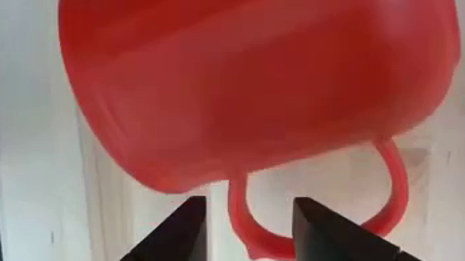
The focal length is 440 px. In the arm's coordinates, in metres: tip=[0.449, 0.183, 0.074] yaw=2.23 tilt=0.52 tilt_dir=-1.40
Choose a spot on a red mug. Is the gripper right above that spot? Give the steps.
Red mug: at (257, 21)
Going straight down, the gripper lands at: (328, 168)
Offset right in the image ≈ 0.001 m
Offset up in the image ≈ 0.046 m
Image right, in the arm's axes = (cos(yaw), sin(yaw)) = (cos(2.23), sin(2.23)) = (-0.612, 0.790)
Image up, in the arm's axes = (-sin(yaw), cos(yaw)) = (-0.790, -0.612)
Move = offset right × image right + offset up × image up = 0.001 × (-0.612, 0.790) + 0.046 × (-0.790, -0.612) = (-0.037, -0.027) m
New position = tip + move = (0.449, 0.183) + (-0.037, -0.027) = (0.412, 0.156) m
Distance to move = √((-0.037)² + (-0.027)²) = 0.046 m
Lined up (within 0.02 m)? 0.046 ≥ 0.02, so no
